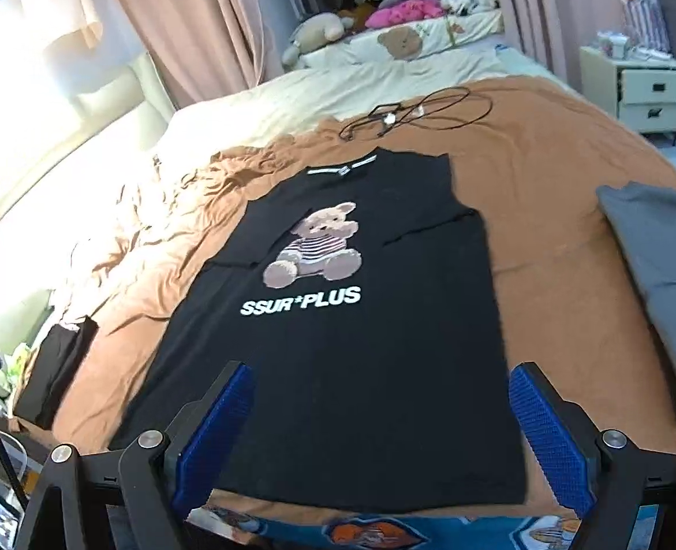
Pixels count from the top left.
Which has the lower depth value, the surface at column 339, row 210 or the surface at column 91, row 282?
It looks like the surface at column 339, row 210 is nearer.
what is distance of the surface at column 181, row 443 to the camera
It's about 7.6 centimeters away.
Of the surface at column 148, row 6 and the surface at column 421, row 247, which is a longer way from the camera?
I think the surface at column 148, row 6.
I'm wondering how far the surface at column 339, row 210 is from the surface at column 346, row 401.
It comes to 42.1 centimeters.
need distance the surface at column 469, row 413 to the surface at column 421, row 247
Close to 28.1 centimeters.
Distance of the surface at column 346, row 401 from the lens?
Somewhere near 41.4 centimeters.
